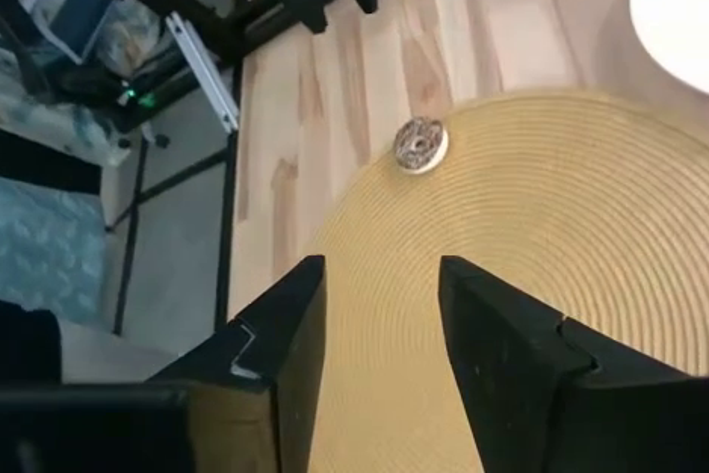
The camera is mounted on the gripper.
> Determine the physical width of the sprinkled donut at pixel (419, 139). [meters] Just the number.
0.045
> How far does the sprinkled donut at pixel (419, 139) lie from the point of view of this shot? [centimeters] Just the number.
40.5
